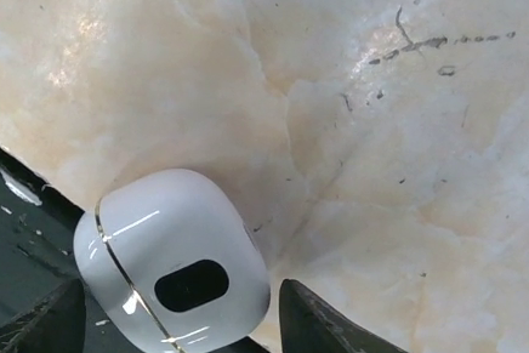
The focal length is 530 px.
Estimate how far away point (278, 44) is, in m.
0.12
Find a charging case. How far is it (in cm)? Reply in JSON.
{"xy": [171, 267], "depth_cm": 12.8}
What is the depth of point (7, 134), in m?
0.14
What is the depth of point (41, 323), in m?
0.10
